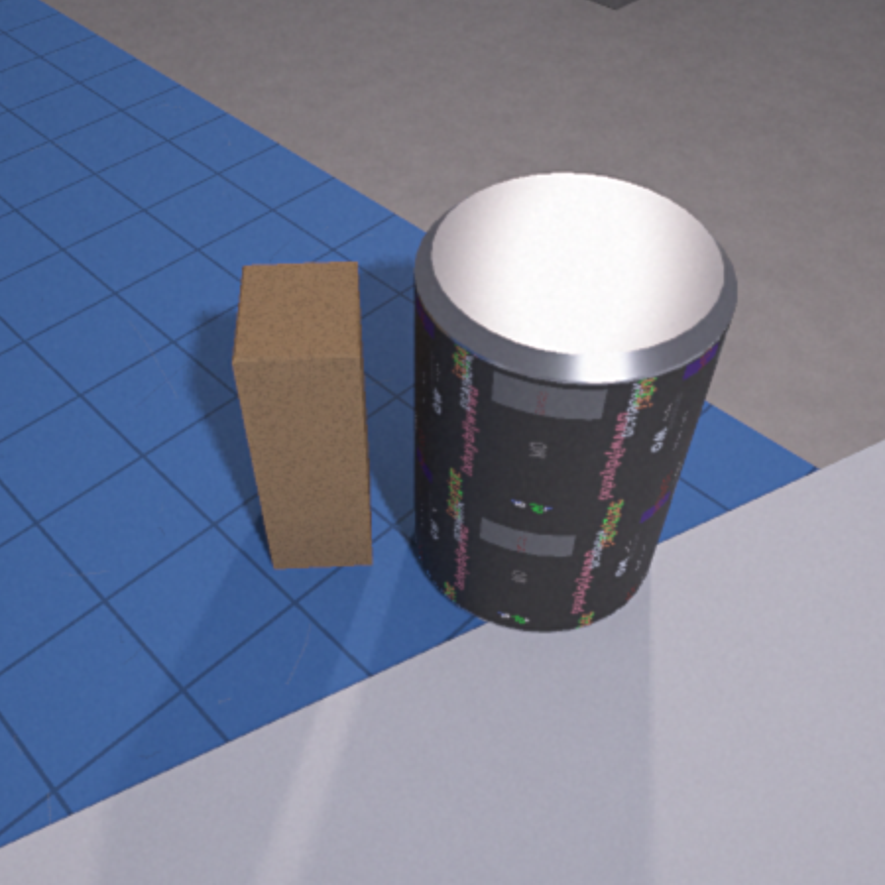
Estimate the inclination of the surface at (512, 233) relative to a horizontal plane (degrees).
0°
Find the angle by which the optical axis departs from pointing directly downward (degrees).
41°
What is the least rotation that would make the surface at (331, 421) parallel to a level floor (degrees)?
90°
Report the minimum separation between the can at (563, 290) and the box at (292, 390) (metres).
0.013 m
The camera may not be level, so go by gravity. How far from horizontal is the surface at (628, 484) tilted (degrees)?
90°
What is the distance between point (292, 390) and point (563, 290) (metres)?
0.071 m
